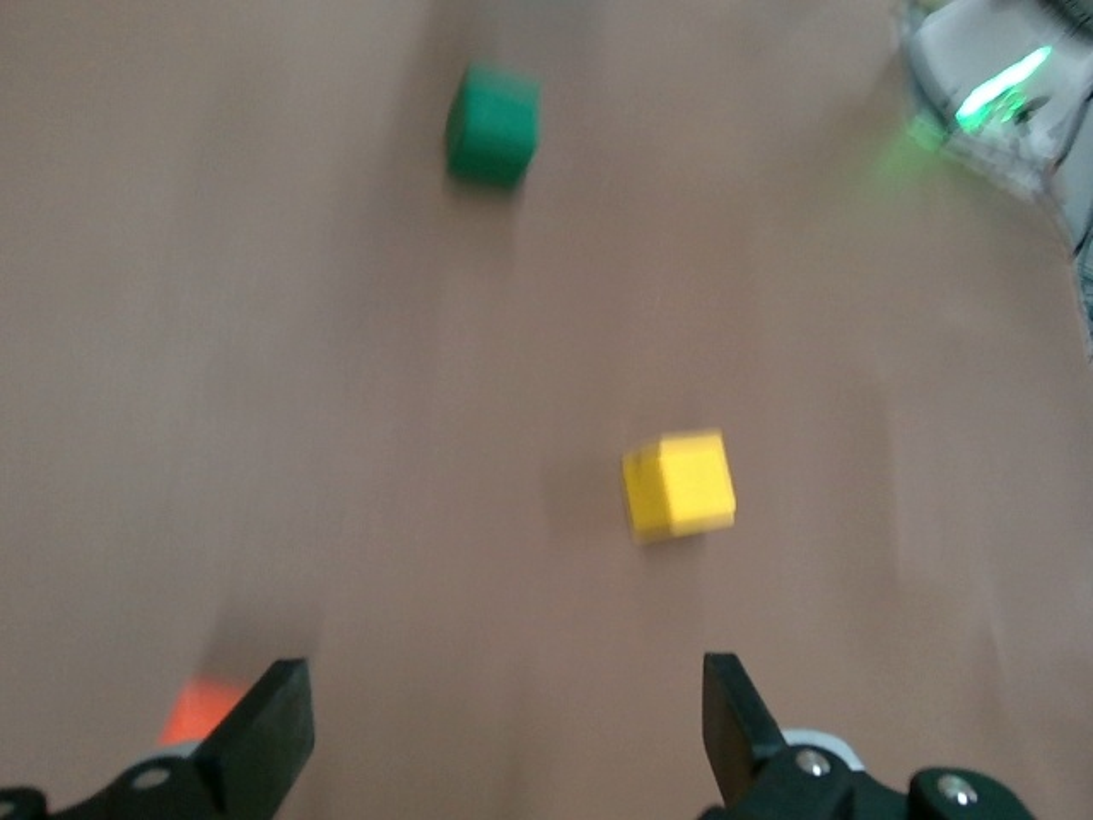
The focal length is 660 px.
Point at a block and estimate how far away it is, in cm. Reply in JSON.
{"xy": [677, 479], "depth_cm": 40.7}
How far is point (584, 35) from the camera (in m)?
0.535
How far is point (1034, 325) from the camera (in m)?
0.696
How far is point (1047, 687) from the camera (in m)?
0.559
